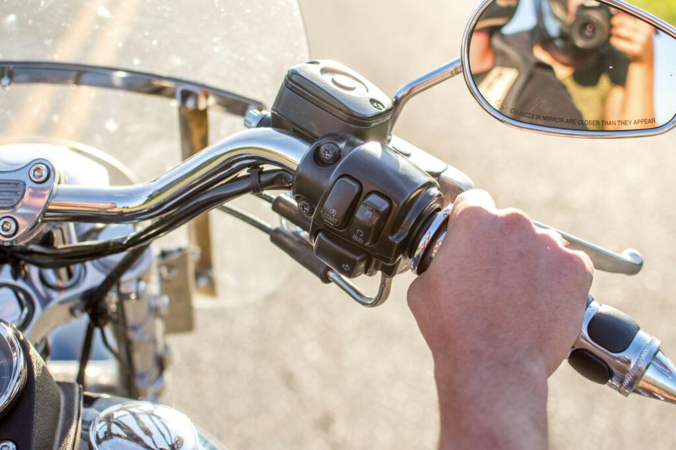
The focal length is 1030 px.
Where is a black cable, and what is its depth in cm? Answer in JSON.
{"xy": [150, 230], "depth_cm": 63.3}
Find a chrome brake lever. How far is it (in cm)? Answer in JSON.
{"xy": [463, 182], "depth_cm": 62.3}
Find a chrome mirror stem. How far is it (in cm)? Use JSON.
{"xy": [422, 86], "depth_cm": 63.4}
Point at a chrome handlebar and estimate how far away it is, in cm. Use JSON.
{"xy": [177, 179], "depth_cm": 59.5}
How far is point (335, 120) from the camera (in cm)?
57.3
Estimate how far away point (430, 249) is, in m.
0.537
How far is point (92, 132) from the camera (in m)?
0.786
